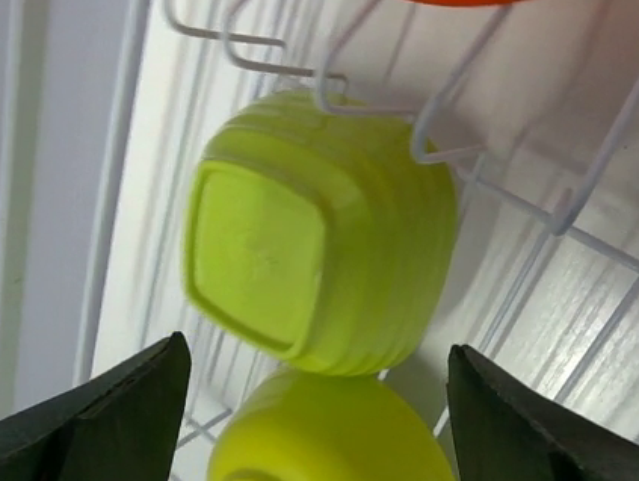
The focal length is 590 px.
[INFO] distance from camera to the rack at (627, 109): 19cm
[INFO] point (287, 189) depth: 18cm
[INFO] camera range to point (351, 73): 25cm
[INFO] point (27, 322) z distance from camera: 35cm
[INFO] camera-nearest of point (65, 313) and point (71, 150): point (71, 150)
